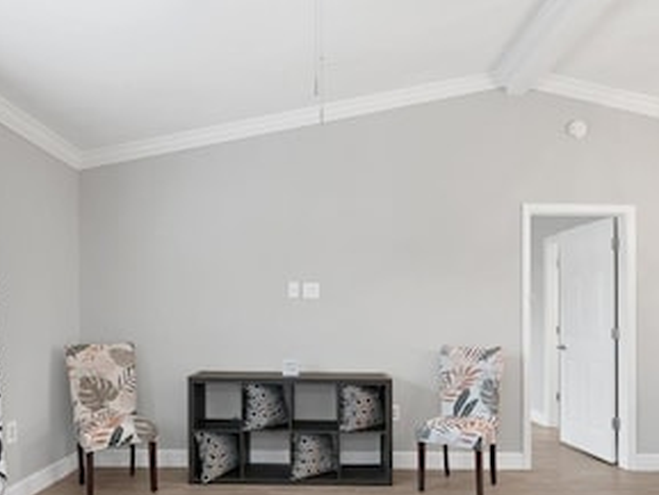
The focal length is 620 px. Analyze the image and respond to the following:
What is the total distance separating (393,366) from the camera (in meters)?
4.70

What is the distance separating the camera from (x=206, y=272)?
4.80 m

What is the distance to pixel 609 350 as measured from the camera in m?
4.94

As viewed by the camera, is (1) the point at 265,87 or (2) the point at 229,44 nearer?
(2) the point at 229,44

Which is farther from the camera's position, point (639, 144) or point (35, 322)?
point (639, 144)

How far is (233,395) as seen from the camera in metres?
4.69

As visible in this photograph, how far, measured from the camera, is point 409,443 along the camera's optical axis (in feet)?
15.2

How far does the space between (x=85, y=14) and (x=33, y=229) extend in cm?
166

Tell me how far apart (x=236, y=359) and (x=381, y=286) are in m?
1.25

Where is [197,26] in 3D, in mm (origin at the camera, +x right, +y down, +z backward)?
(-677, -1101, -3316)

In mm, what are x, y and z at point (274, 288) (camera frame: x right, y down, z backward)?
(-427, 337, -4784)

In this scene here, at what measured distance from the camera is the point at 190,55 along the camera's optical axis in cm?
364

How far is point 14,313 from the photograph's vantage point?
378 centimetres

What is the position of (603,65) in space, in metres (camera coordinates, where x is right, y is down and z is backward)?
(1.90, -1.24, -4.55)

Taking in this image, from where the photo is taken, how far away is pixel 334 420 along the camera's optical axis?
456cm

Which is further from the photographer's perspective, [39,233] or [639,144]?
[639,144]

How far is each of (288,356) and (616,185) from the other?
2843 millimetres

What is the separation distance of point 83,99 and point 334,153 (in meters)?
1.85

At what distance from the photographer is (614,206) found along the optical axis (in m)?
4.89

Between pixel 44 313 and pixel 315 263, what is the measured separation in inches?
77.1

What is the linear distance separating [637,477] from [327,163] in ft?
10.7
